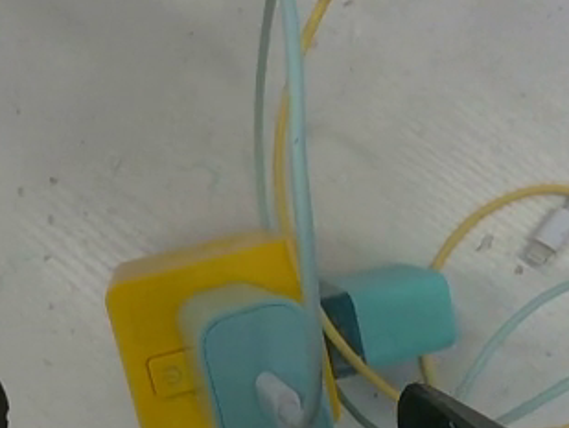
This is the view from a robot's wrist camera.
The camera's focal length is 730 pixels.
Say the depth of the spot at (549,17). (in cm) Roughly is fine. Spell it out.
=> Twenty-seven centimetres
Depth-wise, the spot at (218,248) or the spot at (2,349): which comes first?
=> The spot at (218,248)
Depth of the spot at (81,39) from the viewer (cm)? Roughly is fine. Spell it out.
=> Thirty centimetres
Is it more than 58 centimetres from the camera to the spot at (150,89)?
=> No
